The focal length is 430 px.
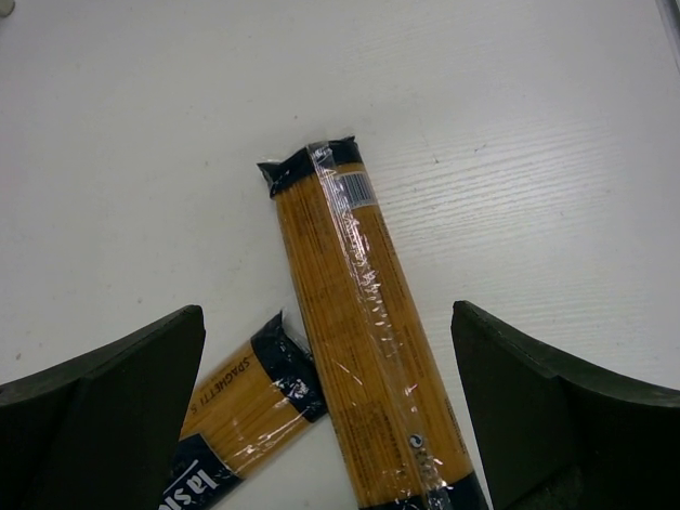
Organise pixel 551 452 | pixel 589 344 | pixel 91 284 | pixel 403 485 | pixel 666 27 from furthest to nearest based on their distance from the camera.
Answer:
pixel 91 284, pixel 666 27, pixel 589 344, pixel 403 485, pixel 551 452

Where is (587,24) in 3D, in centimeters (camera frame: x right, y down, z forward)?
(18.8, -17.5, 32.1)

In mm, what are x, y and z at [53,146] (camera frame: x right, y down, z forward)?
(-279, -105, 414)

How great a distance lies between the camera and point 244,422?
29.4 centimetres

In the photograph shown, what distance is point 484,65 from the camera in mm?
333

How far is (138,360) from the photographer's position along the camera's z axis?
0.329 feet

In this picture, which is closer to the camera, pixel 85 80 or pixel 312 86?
pixel 312 86

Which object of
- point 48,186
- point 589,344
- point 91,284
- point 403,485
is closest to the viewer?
point 403,485

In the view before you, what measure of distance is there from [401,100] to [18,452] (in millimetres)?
333

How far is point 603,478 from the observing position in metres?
0.064

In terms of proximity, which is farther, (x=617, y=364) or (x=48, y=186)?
(x=48, y=186)

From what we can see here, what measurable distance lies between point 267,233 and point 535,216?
0.202m

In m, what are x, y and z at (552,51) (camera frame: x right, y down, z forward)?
(0.162, -0.155, 0.323)

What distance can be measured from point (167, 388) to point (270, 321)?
0.648 ft

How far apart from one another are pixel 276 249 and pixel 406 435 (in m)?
0.167

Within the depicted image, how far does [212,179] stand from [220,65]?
0.109 metres

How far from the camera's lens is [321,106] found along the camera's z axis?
1.171ft

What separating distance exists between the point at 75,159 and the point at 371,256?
309 mm

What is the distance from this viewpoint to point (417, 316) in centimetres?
29.1

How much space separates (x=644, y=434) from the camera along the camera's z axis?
0.178ft

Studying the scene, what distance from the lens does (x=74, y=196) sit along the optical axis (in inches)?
15.63

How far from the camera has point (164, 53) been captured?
1.328 ft
